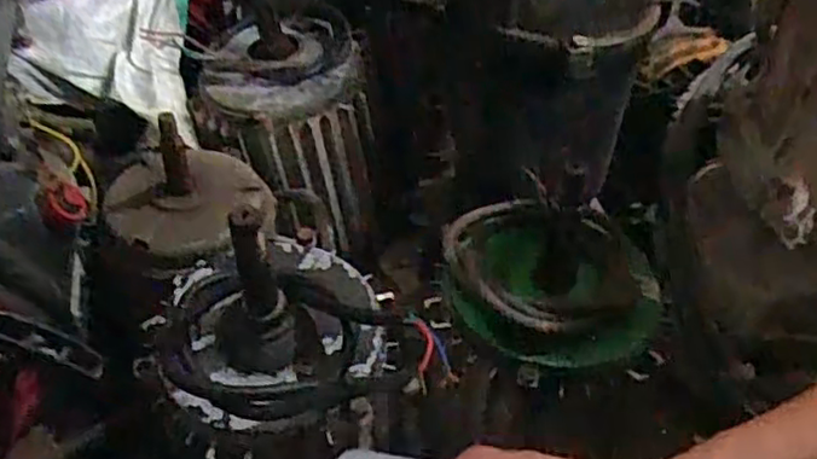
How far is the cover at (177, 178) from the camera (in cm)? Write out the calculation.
Endpoints: (135, 163), (263, 249)
Real size ≈ 10.8 cm
Size in the image = √((263 − 135)² + (249 − 163)²) = 154 px
Focal length ≈ 810 px
Depth = focal length × real size ÷ size in the image = 810 × 10.8 ÷ 154 = 56.8 cm
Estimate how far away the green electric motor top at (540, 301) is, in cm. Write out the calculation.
Endpoints: (443, 287), (660, 287)
Real size ≈ 12.8 cm
Size in the image = 660 − 443 = 217 px
Depth = focal length × real size ÷ size in the image = 810 × 12.8 ÷ 217 = 47.8 cm
